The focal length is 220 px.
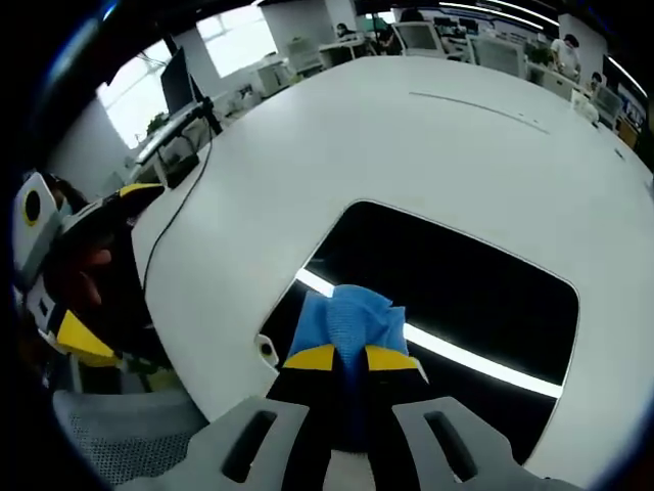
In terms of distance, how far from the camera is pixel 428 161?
0.688ft

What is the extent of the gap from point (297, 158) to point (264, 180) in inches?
2.15

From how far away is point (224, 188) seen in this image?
283 millimetres

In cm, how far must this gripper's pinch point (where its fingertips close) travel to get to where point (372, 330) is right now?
1.9

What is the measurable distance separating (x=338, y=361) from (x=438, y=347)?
0.216ft

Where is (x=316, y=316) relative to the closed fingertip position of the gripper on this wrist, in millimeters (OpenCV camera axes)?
(-25, -15, 0)

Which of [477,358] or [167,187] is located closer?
[477,358]

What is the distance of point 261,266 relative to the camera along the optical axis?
0.611 feet

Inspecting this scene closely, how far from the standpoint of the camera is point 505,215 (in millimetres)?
153

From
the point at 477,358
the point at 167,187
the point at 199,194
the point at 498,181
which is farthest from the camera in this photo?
the point at 167,187

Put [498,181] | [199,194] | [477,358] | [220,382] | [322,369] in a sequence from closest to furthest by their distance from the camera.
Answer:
[322,369] → [477,358] → [220,382] → [498,181] → [199,194]

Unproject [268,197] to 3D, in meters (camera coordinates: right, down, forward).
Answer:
(-0.083, -0.062, 0.237)

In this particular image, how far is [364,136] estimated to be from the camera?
0.26 m

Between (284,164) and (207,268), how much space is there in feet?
0.55

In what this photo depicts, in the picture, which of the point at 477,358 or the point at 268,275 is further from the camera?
the point at 268,275

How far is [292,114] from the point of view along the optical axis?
38.7 cm

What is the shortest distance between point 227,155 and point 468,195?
0.41m

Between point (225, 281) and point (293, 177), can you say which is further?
point (293, 177)

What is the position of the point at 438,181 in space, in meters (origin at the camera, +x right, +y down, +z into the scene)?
(0.099, -0.069, 0.191)

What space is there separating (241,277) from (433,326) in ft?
0.54

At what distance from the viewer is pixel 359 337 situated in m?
0.11

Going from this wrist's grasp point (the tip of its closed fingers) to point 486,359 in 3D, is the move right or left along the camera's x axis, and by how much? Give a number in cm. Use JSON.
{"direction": "right", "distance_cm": 8.2}

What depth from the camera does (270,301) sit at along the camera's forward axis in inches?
6.50

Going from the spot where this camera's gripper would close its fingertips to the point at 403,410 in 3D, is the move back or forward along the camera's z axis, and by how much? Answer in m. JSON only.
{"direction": "back", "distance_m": 0.076}

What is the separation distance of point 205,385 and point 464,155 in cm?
35.5

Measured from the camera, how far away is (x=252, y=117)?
1.533 ft

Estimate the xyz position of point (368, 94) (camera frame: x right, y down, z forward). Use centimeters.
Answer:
(6.1, -32.9, 36.4)
